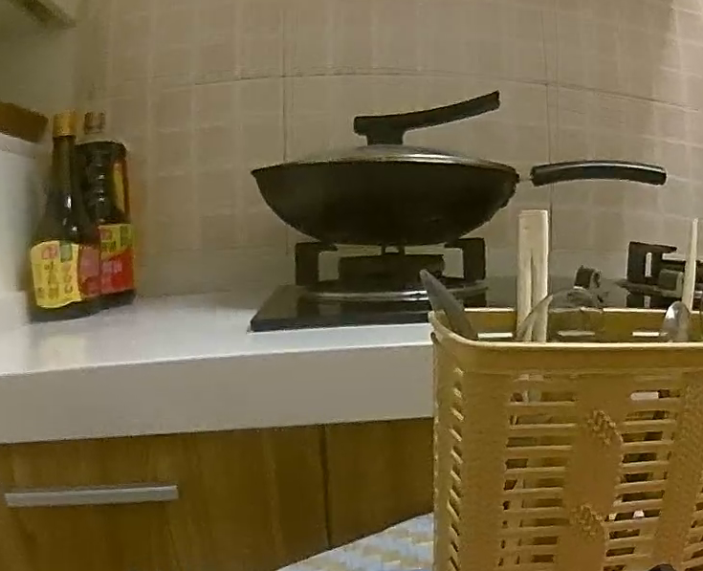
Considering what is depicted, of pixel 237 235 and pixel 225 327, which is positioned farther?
pixel 237 235

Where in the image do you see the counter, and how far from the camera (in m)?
(65, 374), 0.362 m

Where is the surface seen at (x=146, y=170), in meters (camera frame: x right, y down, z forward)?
(-0.340, -0.203, 0.935)

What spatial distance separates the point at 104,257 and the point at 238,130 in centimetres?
31.3

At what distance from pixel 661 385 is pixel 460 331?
0.08 m

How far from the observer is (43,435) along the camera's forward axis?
36.5 cm

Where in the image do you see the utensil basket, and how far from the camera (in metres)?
(629, 488), 0.196 metres

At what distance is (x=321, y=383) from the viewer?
1.224 feet

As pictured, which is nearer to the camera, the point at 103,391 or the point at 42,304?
the point at 103,391

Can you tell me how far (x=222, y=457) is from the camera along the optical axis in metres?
0.39

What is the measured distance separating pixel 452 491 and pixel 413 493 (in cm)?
20.5

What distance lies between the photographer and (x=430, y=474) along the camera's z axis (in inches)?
15.84

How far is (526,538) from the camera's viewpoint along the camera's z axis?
198 mm

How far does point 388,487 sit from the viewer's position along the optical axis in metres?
0.40

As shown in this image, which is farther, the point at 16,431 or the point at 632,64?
the point at 632,64

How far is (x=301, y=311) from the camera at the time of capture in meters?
0.53

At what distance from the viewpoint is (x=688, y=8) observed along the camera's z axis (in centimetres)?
97.4

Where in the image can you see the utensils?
(688, 286)

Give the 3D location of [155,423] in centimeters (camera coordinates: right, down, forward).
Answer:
(-13.2, 8.7, 36.8)

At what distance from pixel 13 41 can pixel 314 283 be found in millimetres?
746
